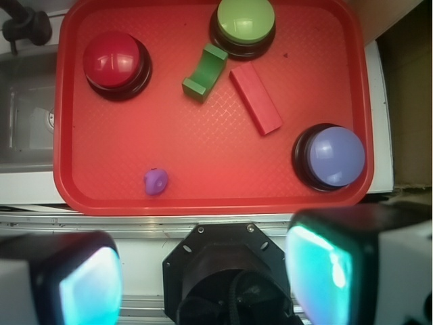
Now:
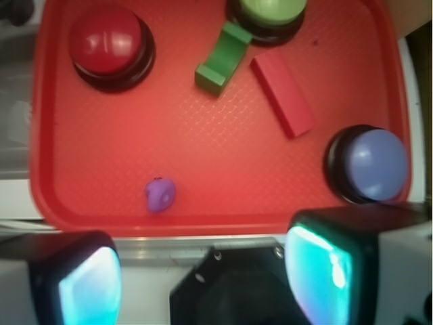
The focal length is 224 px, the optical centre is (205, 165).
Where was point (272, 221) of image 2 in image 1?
[247, 204]
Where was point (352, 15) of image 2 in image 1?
[321, 28]
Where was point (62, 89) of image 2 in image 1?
[78, 98]
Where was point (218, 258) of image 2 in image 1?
[201, 232]
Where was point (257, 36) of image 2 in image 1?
[234, 53]
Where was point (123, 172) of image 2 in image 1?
[127, 164]
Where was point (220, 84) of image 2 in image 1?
[202, 93]
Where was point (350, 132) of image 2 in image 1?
[313, 130]
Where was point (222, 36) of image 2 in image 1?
[204, 54]
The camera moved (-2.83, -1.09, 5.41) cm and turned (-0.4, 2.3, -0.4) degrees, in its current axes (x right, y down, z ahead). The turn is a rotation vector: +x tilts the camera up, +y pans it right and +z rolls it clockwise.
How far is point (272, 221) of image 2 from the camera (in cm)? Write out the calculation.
Same point in image 1: (247, 204)
Lens distortion: small
Without the rotation = (247, 204) rotated by (0.4, -2.3, 0.4) degrees = (237, 202)
Parallax in x = 237 − 272 = -35 px
Pixels from centre = 237 − 205 = 32 px
Depth = (focal length × move right − pixels from centre × move ahead) / parallax = (224 × (-2.83) − 32 × 5.41) / (-35) = (-633.92 − 173.12) / (-35) = -807.04 / (-35) = 23.1 cm
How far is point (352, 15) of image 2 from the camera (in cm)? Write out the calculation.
Same point in image 1: (321, 28)
Lens distortion: too large to triangulate
Depth by eye ≈ 25.4 cm
